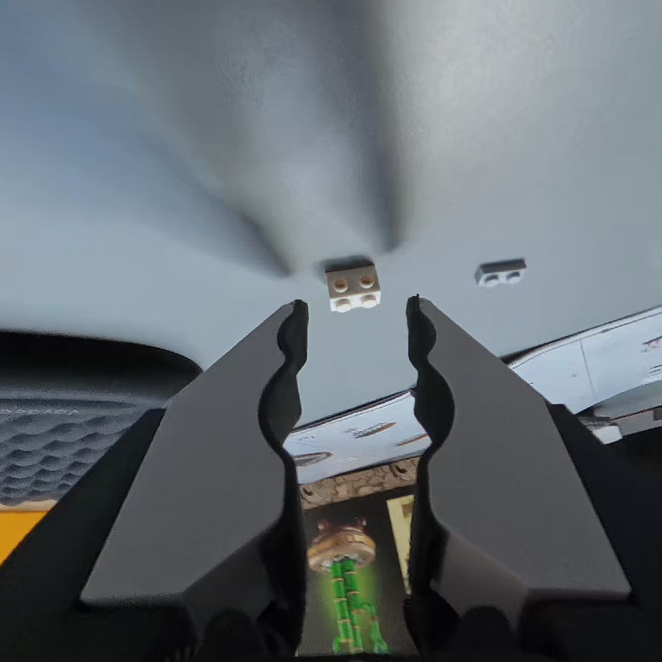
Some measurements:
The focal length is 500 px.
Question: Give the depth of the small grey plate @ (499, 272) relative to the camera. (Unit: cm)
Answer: approx. 16.6 centimeters

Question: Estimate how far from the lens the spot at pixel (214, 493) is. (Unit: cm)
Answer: approx. 7.7 centimeters

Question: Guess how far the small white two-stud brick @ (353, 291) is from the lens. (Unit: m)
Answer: approx. 0.152 meters

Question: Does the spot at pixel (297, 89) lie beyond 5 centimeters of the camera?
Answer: yes

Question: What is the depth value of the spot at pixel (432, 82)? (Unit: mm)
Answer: approx. 97 millimeters

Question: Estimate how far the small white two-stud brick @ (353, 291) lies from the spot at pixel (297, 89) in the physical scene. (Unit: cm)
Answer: approx. 6.7 centimeters

